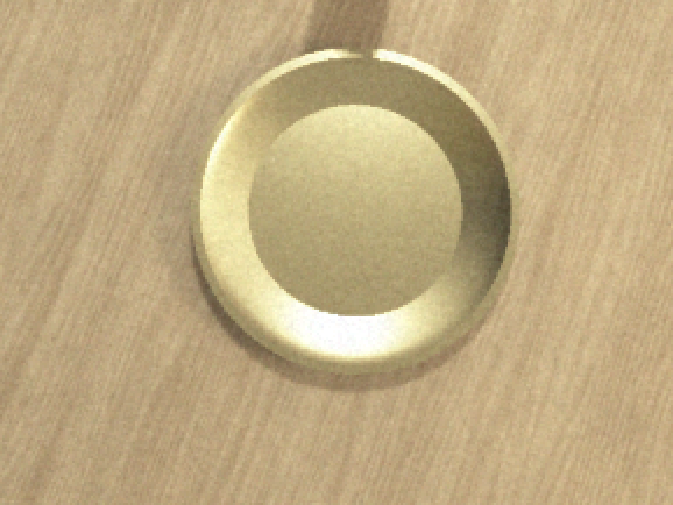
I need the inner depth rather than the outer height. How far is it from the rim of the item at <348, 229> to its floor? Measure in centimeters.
1
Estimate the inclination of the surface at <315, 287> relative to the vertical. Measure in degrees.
90
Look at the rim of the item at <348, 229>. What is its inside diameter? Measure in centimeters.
15
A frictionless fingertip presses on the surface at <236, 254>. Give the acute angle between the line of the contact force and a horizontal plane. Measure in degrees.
68
